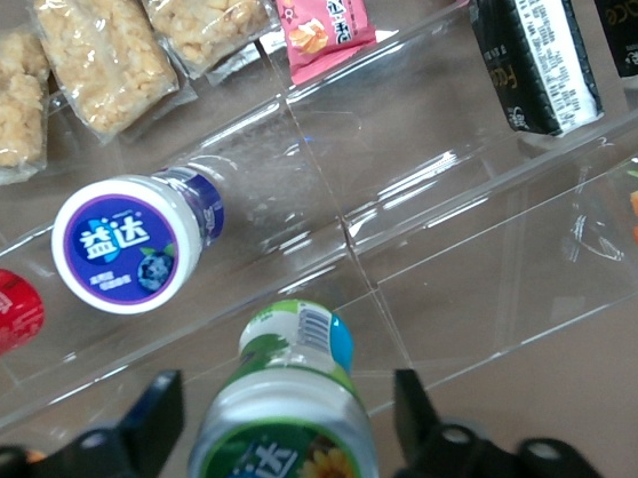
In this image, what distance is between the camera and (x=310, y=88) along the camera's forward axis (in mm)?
296

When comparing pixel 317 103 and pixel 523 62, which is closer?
pixel 523 62

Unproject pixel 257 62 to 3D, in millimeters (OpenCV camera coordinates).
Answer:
(-44, -126, 311)

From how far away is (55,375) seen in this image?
1.212 ft

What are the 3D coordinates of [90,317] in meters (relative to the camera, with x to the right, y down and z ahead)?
(-0.184, 0.063, 0.354)

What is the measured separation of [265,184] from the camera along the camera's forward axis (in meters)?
0.33

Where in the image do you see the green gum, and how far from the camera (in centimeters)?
(284, 435), 11.9 centimeters

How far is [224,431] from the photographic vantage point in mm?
120

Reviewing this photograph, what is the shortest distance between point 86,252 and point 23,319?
0.11 metres

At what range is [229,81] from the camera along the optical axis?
31.6 cm

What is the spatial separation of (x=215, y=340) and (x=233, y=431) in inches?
9.88

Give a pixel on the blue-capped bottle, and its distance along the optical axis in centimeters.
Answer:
[133, 243], 17.1 centimeters

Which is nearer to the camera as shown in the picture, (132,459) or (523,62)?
(132,459)

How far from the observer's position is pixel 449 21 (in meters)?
0.31

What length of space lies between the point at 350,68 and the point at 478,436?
227mm

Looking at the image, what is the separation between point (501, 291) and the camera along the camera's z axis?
0.35m

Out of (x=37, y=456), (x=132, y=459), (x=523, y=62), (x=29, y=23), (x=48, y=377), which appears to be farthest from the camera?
(x=48, y=377)

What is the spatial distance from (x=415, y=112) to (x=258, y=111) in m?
0.12

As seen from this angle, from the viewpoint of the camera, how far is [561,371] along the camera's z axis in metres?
0.37
